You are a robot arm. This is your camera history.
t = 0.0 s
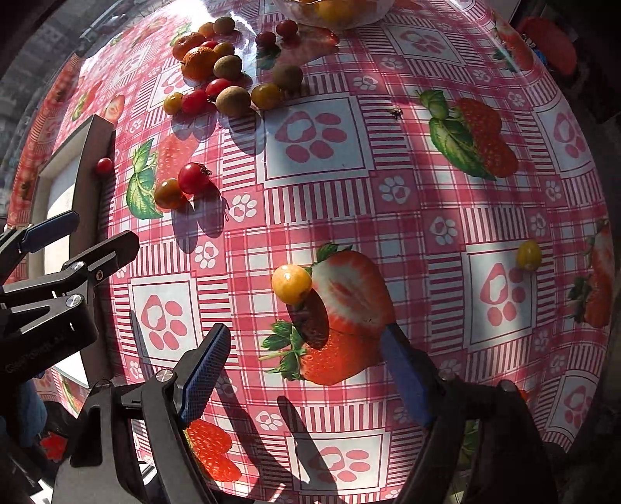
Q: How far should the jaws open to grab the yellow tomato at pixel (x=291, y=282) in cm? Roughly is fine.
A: 2 centimeters
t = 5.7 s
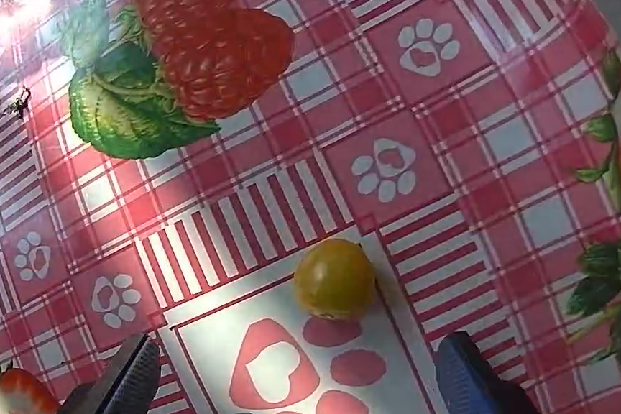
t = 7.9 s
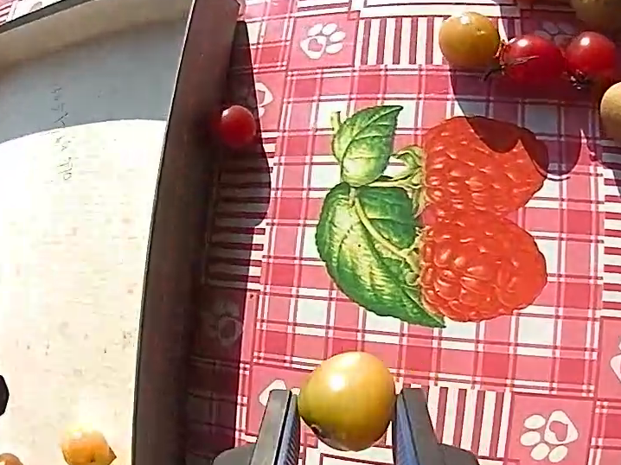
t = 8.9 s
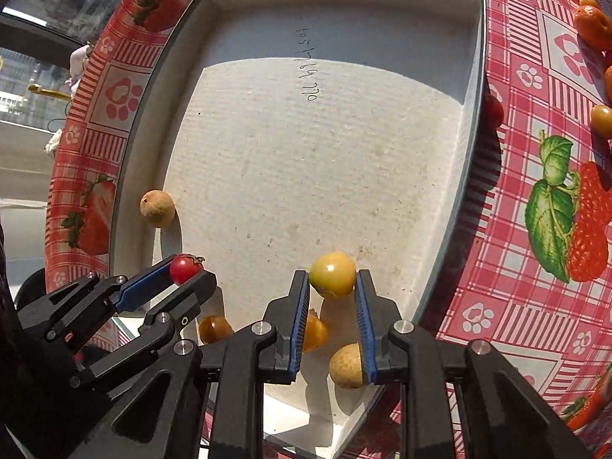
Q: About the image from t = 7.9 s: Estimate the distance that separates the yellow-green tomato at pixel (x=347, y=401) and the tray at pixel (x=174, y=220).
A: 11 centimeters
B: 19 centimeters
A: A
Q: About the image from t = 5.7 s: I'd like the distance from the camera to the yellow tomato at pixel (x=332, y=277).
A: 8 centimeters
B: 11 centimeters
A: B
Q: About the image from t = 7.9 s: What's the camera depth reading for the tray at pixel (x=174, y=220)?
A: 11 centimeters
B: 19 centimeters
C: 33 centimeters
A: B
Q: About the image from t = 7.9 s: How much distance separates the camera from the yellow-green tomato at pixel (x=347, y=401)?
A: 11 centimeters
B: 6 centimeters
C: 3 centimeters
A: A
